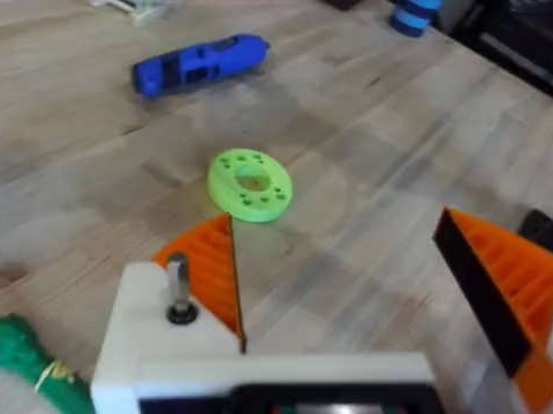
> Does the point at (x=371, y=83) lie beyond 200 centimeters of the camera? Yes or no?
No.
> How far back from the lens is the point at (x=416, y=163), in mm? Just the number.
610
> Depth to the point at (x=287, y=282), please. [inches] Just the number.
15.7
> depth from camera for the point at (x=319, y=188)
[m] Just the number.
0.505
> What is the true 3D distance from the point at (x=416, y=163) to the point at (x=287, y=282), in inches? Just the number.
12.2
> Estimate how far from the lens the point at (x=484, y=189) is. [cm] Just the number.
62.7
